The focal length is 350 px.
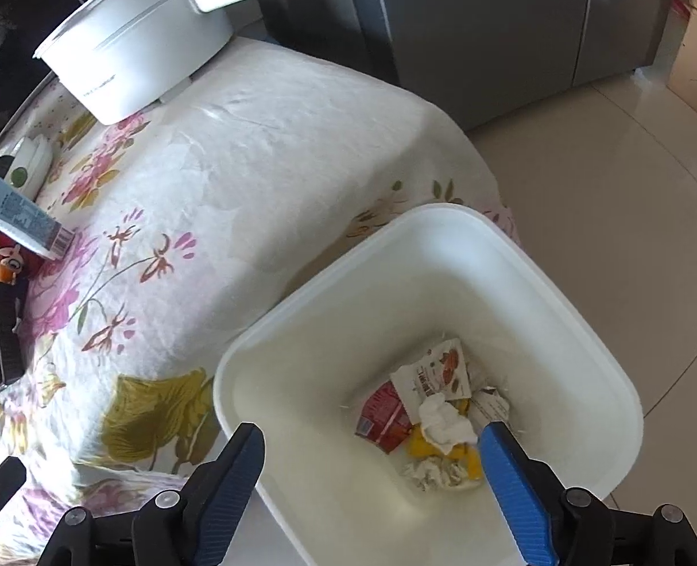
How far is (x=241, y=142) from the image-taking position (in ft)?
0.813

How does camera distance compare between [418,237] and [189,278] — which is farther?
[418,237]

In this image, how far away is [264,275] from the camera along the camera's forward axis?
0.653 ft

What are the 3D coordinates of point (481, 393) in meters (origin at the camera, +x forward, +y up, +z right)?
(0.394, -0.132, 0.163)

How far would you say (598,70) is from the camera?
52.1 cm

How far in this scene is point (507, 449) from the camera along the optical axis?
0.278 feet

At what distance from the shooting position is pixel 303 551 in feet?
0.534

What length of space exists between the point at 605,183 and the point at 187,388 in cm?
67.1

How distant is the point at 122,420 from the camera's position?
0.618 feet

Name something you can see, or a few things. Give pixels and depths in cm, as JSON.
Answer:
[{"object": "bin", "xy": [624, 391], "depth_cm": 15.5}]

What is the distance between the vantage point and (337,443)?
0.361 meters

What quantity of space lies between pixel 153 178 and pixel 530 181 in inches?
21.03

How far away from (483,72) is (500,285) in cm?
38.5

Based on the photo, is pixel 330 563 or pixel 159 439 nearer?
pixel 330 563

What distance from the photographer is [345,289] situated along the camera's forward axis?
249 mm

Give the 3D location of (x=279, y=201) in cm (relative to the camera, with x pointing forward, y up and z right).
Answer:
(20.6, 4.9, -4.1)

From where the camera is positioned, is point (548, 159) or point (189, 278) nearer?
point (189, 278)

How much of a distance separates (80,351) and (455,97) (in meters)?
0.541
